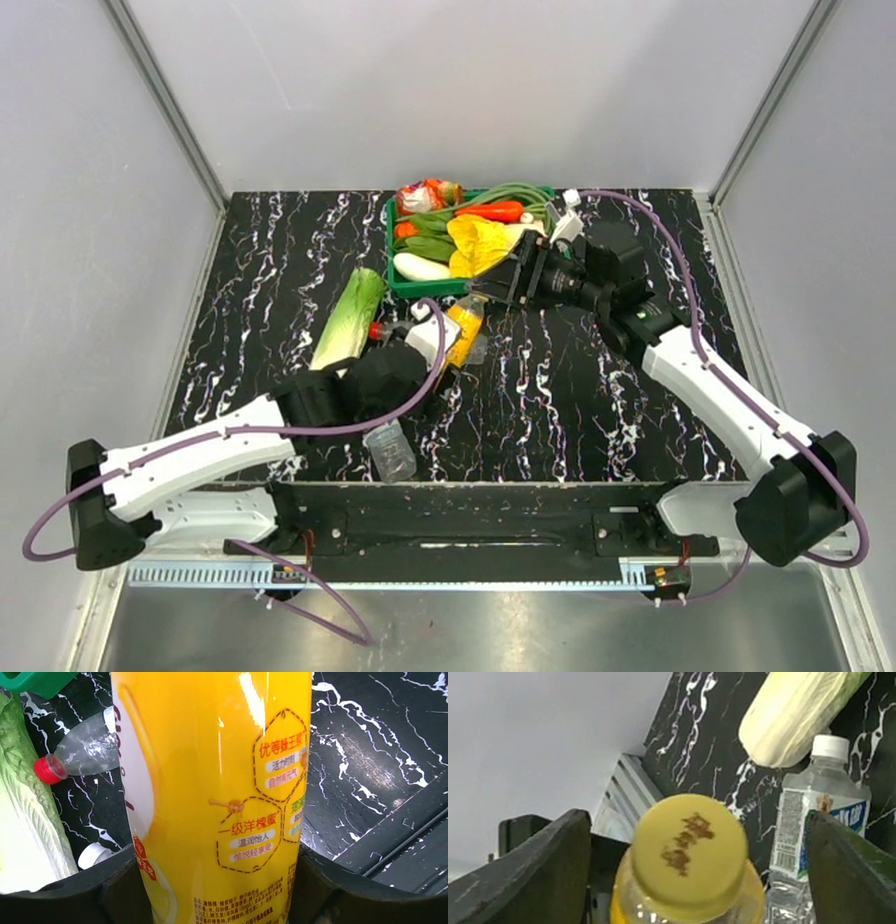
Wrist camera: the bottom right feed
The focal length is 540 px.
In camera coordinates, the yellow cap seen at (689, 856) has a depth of 0.14 metres.
